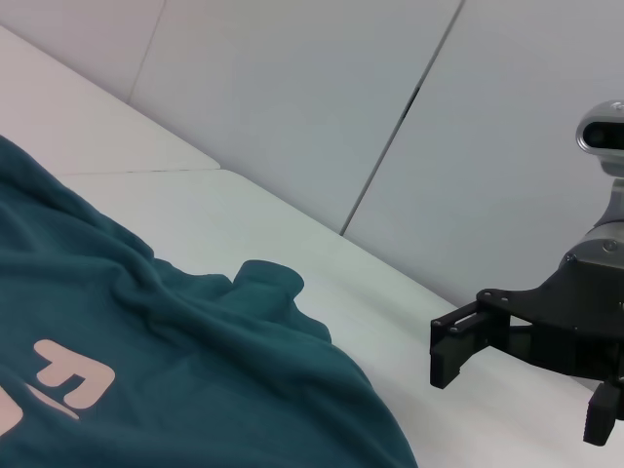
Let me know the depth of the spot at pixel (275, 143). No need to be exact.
About 32 inches from the camera.
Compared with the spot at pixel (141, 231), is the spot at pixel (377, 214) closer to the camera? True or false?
false
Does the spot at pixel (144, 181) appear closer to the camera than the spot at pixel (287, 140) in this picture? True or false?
true
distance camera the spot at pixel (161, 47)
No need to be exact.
Its depth is about 34 inches.
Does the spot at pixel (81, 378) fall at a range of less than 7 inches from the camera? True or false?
false
